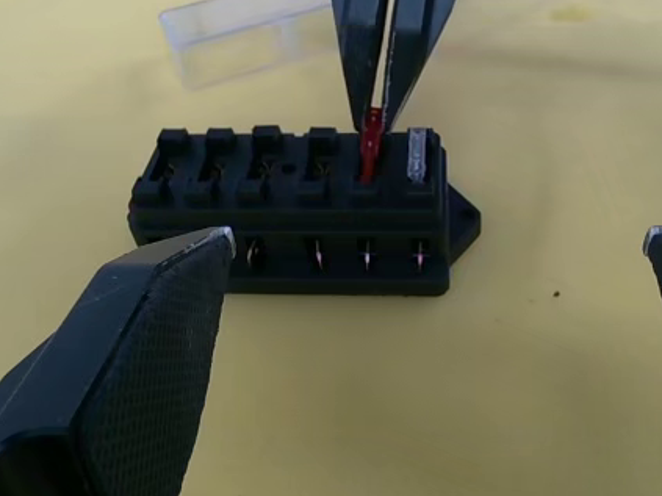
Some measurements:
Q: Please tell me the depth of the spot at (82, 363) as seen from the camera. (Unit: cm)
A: 6.5 cm
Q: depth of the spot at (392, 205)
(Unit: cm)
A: 16.4 cm
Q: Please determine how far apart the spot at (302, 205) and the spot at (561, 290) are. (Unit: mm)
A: 76 mm
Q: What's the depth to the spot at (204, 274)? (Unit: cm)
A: 9.3 cm
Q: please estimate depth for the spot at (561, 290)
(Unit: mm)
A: 170 mm
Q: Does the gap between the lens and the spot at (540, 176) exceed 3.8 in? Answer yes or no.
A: yes
